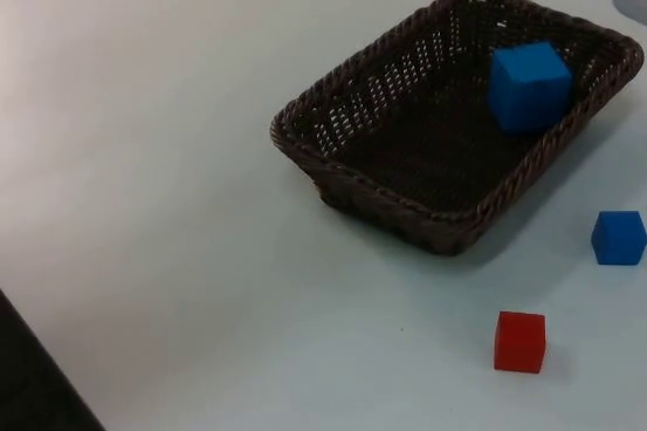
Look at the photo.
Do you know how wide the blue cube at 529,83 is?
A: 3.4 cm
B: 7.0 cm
B: 7.0 cm
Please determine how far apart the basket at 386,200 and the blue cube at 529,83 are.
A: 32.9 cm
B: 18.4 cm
B: 18.4 cm
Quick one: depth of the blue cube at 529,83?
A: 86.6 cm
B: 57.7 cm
B: 57.7 cm
